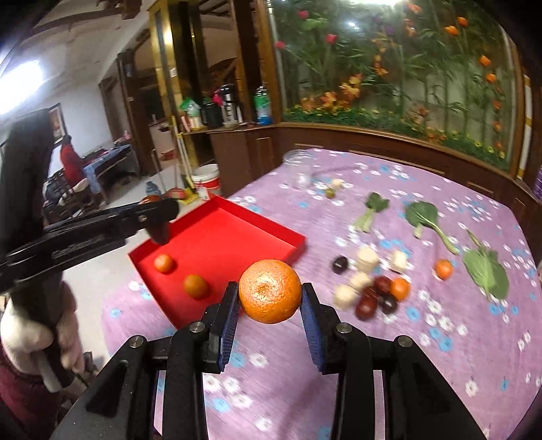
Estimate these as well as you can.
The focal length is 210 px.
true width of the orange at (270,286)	0.034 m.
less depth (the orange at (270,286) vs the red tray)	The orange.
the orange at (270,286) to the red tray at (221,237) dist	0.303 m.
